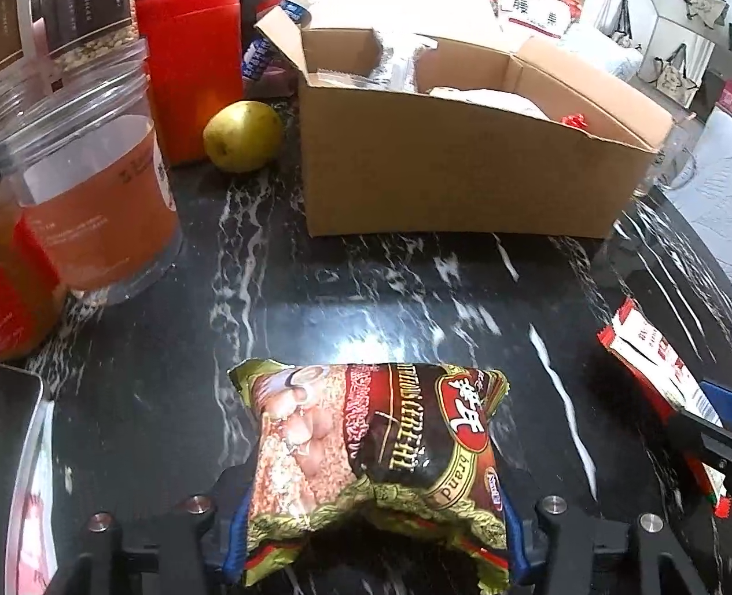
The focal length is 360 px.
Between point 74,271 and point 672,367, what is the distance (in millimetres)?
313

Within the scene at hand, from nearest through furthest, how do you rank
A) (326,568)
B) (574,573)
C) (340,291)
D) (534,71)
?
(574,573) → (326,568) → (340,291) → (534,71)

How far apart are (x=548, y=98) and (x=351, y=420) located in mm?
358

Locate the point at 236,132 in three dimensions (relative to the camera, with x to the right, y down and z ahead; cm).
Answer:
(-8.4, -11.0, 20.5)

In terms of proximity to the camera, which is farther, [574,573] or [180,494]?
[180,494]

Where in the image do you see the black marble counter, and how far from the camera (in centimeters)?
(316, 296), 17.1 centimeters

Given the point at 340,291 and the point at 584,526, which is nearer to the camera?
the point at 584,526

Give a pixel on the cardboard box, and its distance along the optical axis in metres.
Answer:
[467,140], 0.157 metres

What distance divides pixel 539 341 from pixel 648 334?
6.7 centimetres

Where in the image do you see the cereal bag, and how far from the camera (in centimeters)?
[374, 448], 7.0 centimeters

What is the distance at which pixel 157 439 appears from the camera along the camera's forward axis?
118mm

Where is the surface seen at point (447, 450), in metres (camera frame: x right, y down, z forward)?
(0.018, 0.033, 0.071)

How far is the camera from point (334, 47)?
0.29 m

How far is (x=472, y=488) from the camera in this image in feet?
0.22

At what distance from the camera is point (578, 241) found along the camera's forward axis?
229 mm

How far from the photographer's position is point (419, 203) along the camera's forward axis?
0.19m

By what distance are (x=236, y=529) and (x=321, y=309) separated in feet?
0.37

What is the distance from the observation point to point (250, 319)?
16.0 centimetres

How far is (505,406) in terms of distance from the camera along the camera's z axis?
0.464 ft

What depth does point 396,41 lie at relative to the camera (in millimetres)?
270
